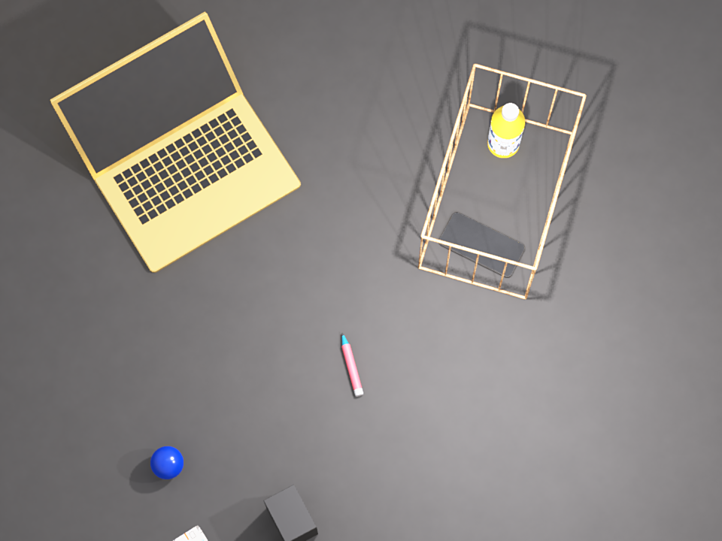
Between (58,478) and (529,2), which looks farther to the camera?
(529,2)

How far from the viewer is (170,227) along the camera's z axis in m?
3.220

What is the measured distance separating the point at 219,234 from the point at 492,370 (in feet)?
1.871

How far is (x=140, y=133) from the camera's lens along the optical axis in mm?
3236

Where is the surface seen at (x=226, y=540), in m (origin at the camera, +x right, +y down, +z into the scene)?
(-0.241, 0.482, 3.069)

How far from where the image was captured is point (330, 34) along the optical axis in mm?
3341

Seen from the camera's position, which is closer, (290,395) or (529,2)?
(290,395)

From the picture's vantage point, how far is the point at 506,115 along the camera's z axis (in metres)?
3.117

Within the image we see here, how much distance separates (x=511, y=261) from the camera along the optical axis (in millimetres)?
3004

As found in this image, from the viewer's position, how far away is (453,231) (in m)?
3.220

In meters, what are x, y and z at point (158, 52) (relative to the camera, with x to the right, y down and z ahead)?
(-0.371, -0.400, 3.153)

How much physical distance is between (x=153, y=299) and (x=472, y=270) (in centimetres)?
59.5

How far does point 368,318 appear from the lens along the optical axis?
3.182 m

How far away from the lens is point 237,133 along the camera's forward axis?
3.272m

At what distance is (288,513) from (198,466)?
0.215m

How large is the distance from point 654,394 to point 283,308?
2.295 ft
